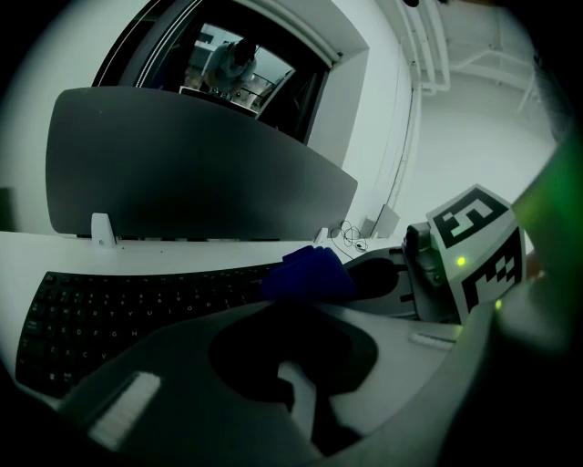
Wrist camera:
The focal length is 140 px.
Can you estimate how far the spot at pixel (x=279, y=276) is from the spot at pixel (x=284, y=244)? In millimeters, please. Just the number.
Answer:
257
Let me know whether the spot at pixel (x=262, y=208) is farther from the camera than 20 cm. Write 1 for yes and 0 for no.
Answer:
1
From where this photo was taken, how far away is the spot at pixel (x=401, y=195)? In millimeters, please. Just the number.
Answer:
1115
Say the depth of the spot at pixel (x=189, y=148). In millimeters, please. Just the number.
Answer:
169
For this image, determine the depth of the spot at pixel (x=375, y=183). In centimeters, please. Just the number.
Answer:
83.0
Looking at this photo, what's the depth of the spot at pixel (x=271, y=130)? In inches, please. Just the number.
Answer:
9.2
